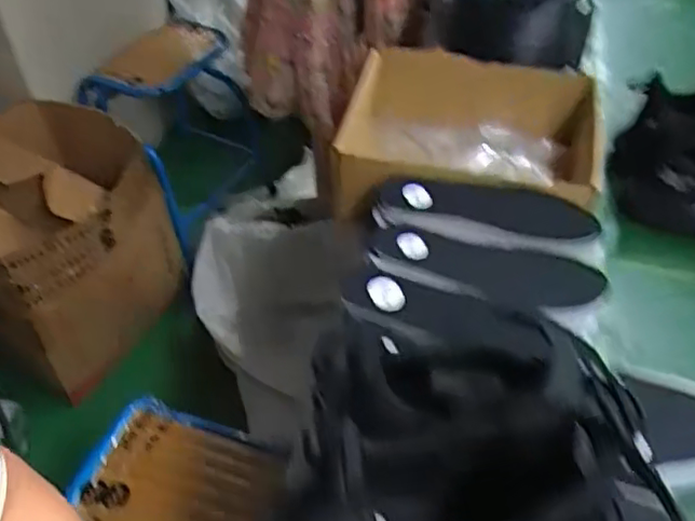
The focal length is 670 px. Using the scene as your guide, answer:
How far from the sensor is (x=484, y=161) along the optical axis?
841mm

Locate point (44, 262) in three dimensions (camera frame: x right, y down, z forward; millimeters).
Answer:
(-524, 3, 1114)

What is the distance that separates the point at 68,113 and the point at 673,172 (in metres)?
1.07

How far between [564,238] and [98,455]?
0.58 meters

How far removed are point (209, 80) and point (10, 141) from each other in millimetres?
603

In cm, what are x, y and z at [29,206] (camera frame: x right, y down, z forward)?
(-54.2, -9.2, 109.7)

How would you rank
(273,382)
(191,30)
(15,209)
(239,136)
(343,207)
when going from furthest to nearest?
(239,136) > (191,30) > (273,382) > (15,209) > (343,207)

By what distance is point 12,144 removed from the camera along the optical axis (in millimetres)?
1205

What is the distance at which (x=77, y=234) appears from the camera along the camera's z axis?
44.10 inches

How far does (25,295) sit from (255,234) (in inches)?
18.81

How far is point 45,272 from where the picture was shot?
112.2 cm

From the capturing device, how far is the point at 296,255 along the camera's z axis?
136.2cm

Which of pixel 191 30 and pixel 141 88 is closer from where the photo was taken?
pixel 141 88

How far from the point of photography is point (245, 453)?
81.4 centimetres

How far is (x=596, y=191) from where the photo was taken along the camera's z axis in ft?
2.14

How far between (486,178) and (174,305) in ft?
3.08

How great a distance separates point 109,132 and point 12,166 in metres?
0.20

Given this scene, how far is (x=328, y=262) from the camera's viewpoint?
51.63 inches

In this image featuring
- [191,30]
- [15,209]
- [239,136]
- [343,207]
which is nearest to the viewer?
[343,207]

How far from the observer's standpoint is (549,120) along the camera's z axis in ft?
2.61

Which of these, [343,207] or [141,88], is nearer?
[343,207]

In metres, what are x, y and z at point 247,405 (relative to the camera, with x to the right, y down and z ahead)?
(-0.200, 0.289, 1.312)
